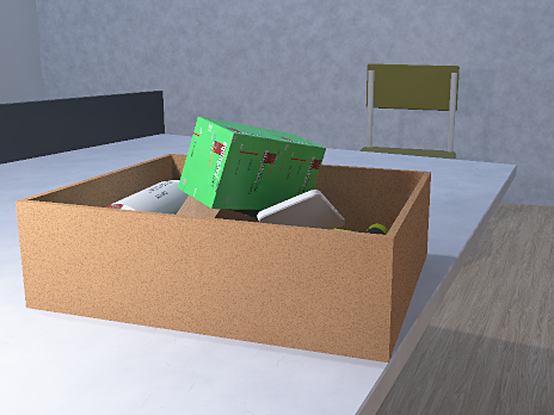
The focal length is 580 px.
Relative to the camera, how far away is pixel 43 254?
0.65 meters

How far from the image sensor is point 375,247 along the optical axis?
51.2 cm

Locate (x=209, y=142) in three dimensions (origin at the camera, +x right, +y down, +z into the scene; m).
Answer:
(-0.073, -0.072, 0.646)

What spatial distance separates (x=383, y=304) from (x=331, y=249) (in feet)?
0.22

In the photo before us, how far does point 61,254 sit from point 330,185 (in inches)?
14.13

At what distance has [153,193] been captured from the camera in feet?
2.45

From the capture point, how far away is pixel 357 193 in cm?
81.1

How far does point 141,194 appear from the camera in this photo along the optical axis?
73.8cm

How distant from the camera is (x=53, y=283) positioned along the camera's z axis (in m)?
0.65

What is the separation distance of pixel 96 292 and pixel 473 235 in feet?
1.85

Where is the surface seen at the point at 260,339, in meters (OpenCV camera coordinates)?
(-0.014, 0.128, 0.579)

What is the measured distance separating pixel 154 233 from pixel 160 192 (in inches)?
6.78

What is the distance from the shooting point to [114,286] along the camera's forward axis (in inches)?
24.64

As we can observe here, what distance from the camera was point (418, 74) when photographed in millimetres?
2560

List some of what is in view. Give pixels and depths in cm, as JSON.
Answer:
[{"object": "phone", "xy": [303, 212], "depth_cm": 69.0}, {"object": "box", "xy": [247, 166], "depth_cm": 65.3}]
